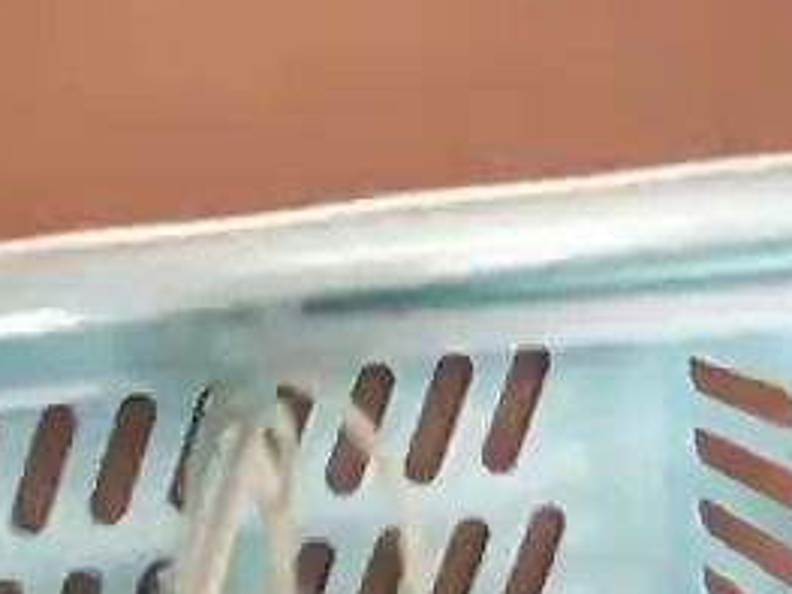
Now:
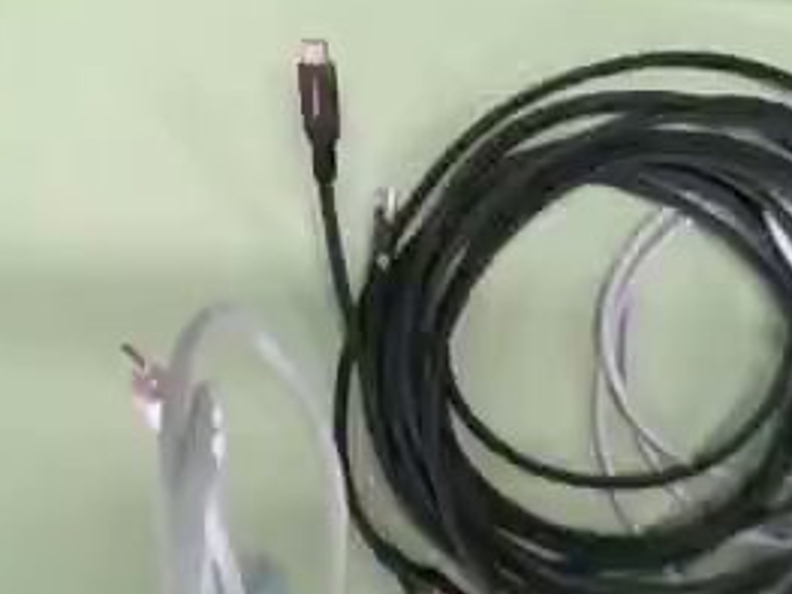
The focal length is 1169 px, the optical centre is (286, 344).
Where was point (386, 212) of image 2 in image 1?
out of view
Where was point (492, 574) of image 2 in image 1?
out of view
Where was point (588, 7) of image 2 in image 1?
out of view
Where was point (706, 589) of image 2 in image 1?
out of view
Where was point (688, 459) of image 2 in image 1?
out of view
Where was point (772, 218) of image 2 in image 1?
out of view
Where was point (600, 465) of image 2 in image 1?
out of view
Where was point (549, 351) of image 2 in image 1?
out of view
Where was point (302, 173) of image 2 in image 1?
out of view
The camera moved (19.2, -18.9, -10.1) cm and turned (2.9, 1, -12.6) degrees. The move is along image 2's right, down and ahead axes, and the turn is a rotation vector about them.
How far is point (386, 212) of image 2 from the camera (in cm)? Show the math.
In image 1: out of view, so can't triangulate
Estimated depth: about 39.0 cm
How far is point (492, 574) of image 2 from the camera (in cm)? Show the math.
In image 1: out of view, so can't triangulate
Estimated depth: about 39.7 cm
